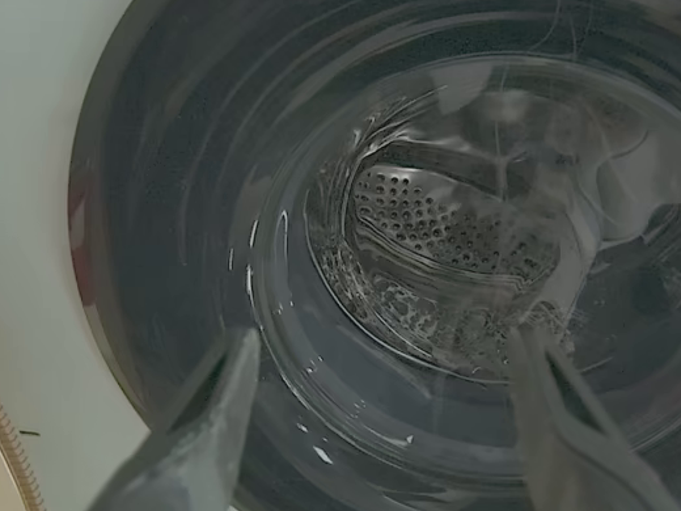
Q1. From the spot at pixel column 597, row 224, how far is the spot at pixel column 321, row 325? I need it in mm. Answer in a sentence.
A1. Measured point to point, the spot at pixel column 597, row 224 and the spot at pixel column 321, row 325 are 187 mm apart.

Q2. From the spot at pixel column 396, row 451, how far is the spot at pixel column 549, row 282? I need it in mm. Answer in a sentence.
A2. Measured point to point, the spot at pixel column 396, row 451 and the spot at pixel column 549, row 282 are 171 mm apart.

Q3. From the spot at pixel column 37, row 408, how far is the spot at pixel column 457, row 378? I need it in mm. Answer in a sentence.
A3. Measured point to point, the spot at pixel column 37, row 408 and the spot at pixel column 457, row 378 are 318 mm apart.

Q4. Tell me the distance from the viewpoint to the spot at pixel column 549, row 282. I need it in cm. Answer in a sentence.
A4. In this image, the depth of the spot at pixel column 549, row 282 is roughly 39.6 cm.

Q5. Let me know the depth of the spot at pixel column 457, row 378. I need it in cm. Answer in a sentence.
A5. The spot at pixel column 457, row 378 lies at roughly 45.0 cm from the camera.

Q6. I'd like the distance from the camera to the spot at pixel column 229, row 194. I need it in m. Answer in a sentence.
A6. The camera is separated from the spot at pixel column 229, row 194 by 0.364 m.

